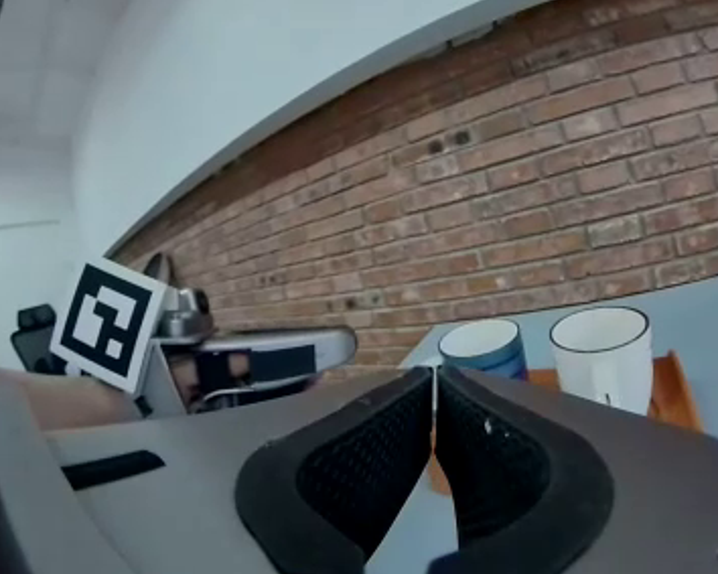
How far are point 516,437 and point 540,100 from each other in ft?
2.221

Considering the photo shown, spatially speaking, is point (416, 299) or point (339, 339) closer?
point (339, 339)

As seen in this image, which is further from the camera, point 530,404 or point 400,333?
point 400,333

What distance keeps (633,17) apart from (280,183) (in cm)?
107.1

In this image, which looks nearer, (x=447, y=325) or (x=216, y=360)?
(x=216, y=360)

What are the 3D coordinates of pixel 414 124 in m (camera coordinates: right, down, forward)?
(0.125, -0.391, 0.669)

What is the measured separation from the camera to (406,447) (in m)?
0.095

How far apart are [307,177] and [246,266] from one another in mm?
490

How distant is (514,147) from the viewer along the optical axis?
55.0cm

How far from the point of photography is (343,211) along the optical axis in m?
0.868

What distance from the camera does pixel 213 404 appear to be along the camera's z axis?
19.4cm

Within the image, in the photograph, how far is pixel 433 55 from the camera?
58.6 cm

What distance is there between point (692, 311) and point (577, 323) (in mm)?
394

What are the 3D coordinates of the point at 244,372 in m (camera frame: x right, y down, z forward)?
(-0.071, 0.053, 0.195)

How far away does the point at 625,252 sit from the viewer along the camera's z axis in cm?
47.7

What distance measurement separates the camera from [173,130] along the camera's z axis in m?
1.135

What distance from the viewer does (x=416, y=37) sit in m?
0.499
